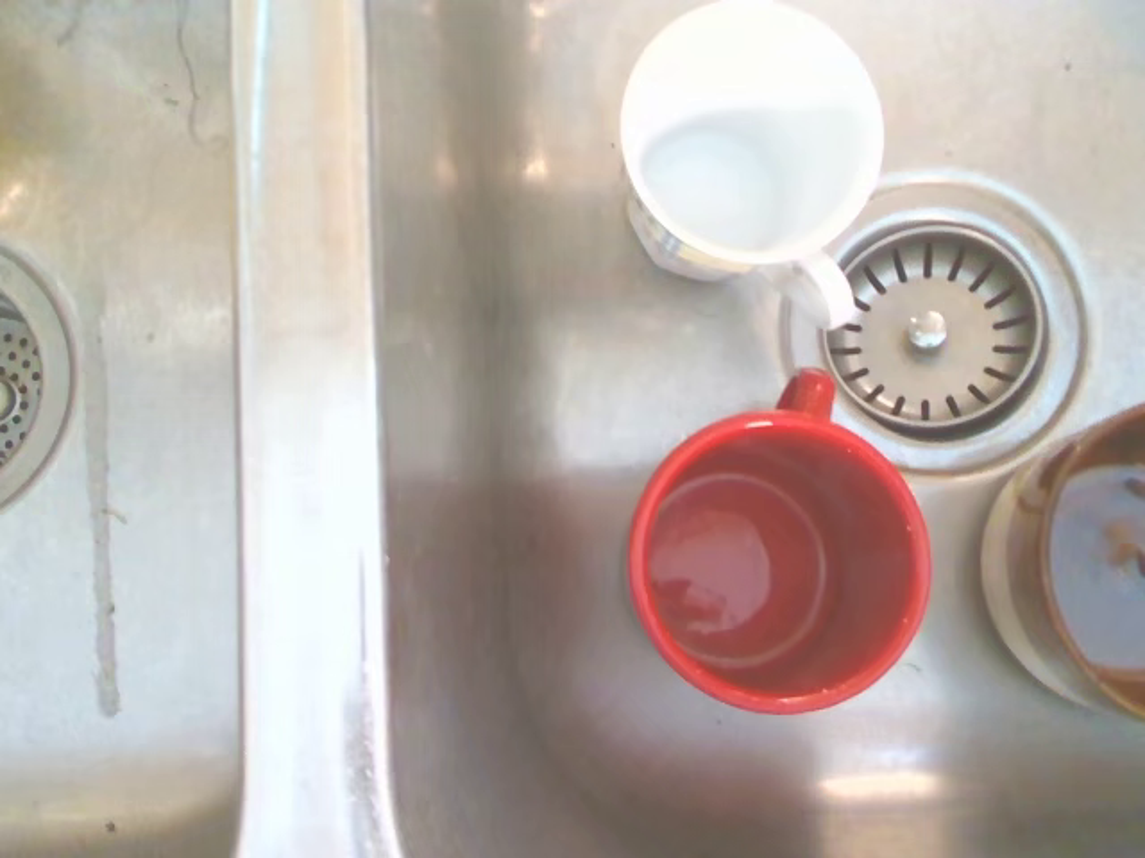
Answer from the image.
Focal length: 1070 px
Operator: To grasp the red mug at (780, 562), what opening width is needed?
[1] 8.0in [2] 0.8in [3] 1.7in [4] 3.6in
Robot: 4
Operator: Where along the depth axis is the brown cup, counting from the camera?
[1] 15.6in [2] 8.1in
Robot: 1
Operator: Could you estimate how far the white mug at (752, 136) is from the camera?
[1] 31.4in [2] 15.7in
Robot: 2
Operator: How far into the scene is the drain, counting from the camera?
[1] 25.0in [2] 16.4in [3] 7.1in [4] 10.8in
Robot: 2
